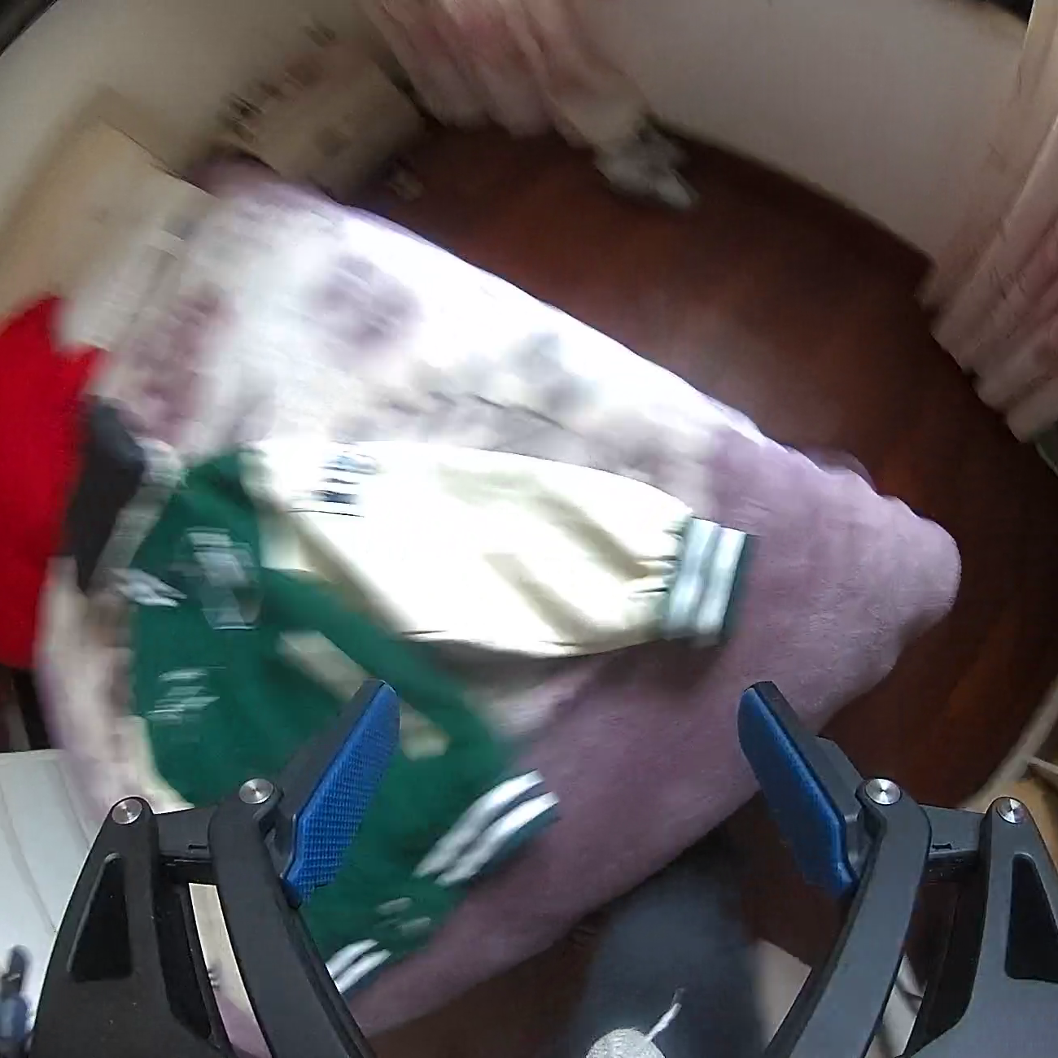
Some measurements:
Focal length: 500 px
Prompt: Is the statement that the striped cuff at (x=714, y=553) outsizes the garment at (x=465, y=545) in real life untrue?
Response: yes

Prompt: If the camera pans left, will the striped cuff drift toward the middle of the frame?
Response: no

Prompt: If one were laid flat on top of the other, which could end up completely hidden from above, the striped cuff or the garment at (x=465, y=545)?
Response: the striped cuff

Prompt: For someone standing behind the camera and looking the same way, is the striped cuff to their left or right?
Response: right

